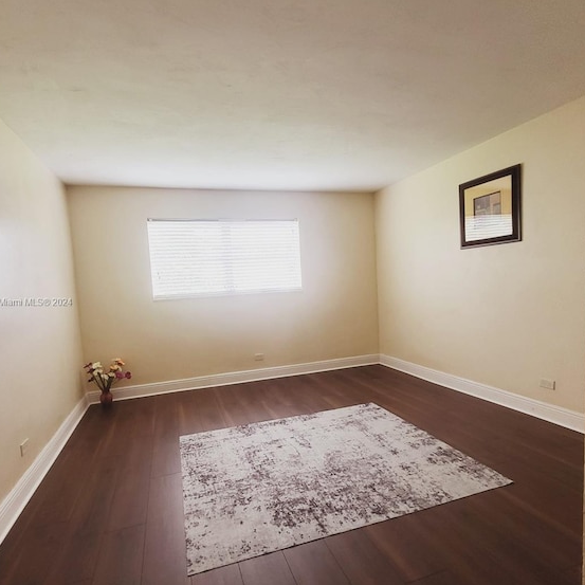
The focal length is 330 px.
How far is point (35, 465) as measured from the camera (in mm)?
2096

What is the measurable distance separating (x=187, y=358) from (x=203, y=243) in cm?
144

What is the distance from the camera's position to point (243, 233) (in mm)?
4280

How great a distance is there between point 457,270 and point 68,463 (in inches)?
154

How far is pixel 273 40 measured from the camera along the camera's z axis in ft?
5.36

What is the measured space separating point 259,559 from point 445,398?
102 inches

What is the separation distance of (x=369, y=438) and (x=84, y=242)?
3.58 meters

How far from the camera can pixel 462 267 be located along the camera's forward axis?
3.50 metres

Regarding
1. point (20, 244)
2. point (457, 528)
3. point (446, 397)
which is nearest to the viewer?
point (457, 528)

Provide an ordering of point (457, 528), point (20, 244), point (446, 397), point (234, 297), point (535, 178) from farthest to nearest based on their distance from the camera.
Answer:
point (234, 297) → point (446, 397) → point (535, 178) → point (20, 244) → point (457, 528)

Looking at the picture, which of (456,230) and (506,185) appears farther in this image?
(456,230)

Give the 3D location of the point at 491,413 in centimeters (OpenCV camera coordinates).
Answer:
(177, 109, 301)

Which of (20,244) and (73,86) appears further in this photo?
(20,244)

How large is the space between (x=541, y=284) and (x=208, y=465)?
118 inches

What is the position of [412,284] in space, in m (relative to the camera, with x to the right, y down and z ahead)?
(1.49, -0.10, 4.23)

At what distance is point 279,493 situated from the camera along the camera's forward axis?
6.40ft

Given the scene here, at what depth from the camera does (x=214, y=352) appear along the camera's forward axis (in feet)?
13.5

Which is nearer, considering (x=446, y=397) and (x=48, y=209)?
(x=48, y=209)

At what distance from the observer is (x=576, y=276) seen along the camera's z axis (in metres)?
2.59

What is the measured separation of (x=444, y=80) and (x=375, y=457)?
249cm

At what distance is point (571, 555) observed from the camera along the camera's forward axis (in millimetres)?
1466

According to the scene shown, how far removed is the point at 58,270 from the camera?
3.01 meters

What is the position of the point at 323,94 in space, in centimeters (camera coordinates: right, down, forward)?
(19, -125, 214)
